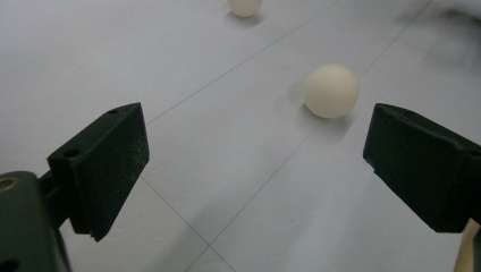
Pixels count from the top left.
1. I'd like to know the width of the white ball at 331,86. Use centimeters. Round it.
around 4 cm
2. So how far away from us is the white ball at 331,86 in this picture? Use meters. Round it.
around 0.17 m
